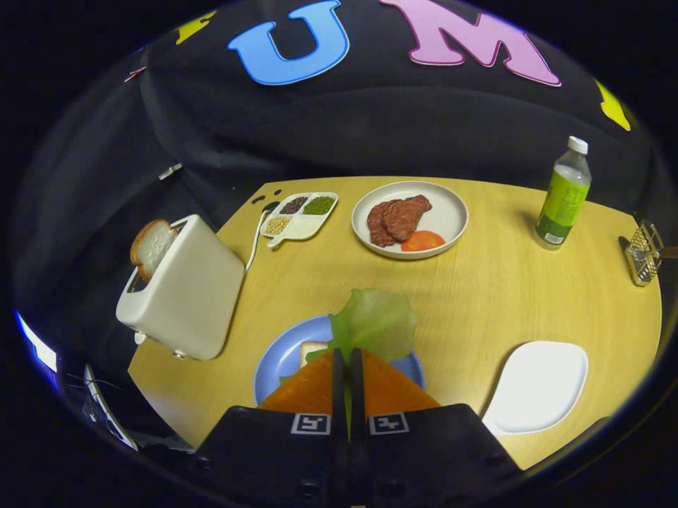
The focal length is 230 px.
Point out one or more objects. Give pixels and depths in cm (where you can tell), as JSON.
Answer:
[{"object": "wooden table", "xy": [494, 288], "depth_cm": 26.7}, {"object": "round plate", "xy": [450, 212], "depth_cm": 39.0}, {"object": "white tray", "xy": [539, 385]}, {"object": "green-labelled bottle", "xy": [562, 194]}, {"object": "small wire rack", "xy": [643, 255]}, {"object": "divided dish", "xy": [302, 225], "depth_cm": 46.4}]

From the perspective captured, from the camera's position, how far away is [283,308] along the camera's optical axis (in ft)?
1.129

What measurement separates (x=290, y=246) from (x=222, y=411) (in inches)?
14.46

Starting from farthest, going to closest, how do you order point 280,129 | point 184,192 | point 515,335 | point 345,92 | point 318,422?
1. point 184,192
2. point 280,129
3. point 345,92
4. point 515,335
5. point 318,422

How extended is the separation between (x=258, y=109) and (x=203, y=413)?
804mm

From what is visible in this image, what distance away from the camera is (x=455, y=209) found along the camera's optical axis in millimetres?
383

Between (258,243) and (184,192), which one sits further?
(184,192)

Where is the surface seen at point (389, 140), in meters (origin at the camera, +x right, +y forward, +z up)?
(0.118, 0.491, 0.320)

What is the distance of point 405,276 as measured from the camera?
1.083 ft

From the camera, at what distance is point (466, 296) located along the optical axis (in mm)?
274

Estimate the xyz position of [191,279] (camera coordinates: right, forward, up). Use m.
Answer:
(-0.214, 0.286, -0.040)

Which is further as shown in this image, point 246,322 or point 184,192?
point 184,192

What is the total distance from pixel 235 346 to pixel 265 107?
665 mm

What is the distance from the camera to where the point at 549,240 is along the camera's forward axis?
0.840ft

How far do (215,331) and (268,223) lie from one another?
0.296m

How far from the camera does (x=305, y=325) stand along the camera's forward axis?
272mm

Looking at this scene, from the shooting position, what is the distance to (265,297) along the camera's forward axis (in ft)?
1.222

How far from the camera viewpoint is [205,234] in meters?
0.333
